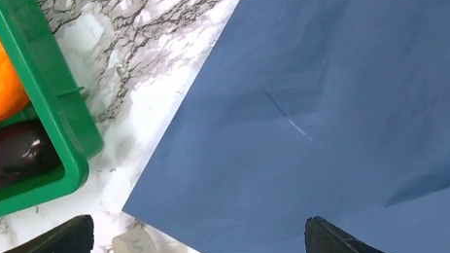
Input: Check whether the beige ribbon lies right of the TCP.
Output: No.
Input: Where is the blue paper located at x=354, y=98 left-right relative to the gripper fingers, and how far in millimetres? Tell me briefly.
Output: Close to 99 millimeters right.
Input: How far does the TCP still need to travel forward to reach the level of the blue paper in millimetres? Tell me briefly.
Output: 118 millimeters from the fingertips.
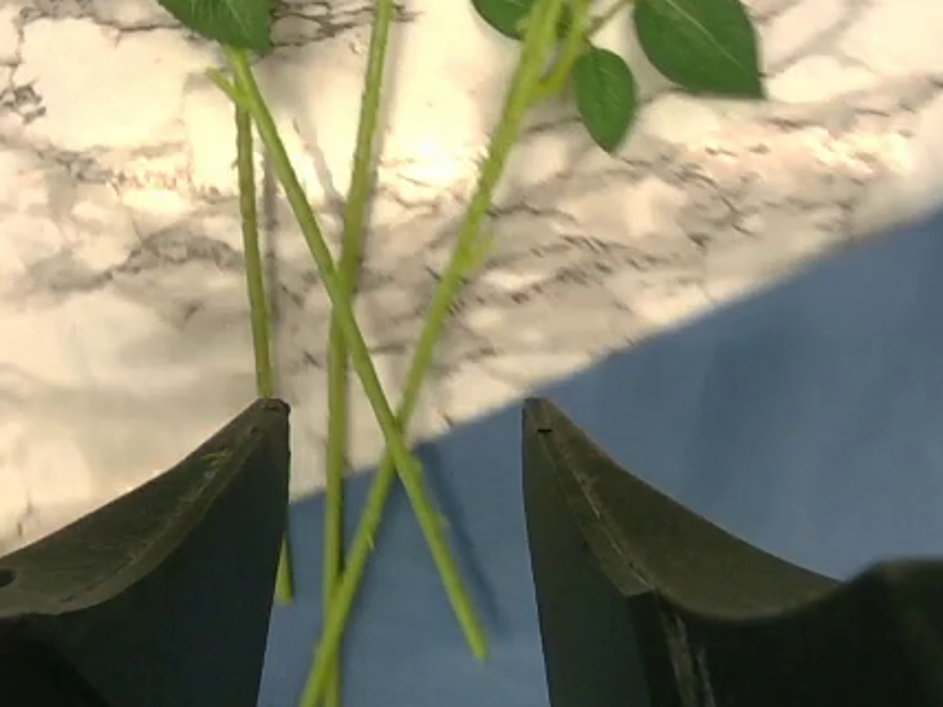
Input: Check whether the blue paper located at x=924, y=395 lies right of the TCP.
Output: Yes.
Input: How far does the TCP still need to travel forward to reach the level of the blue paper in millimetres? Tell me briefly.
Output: 57 millimeters from the fingertips.
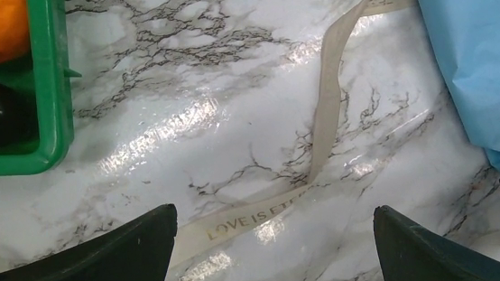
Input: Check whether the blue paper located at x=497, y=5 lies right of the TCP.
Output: Yes.
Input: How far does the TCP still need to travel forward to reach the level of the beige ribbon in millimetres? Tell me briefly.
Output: 63 millimeters from the fingertips.
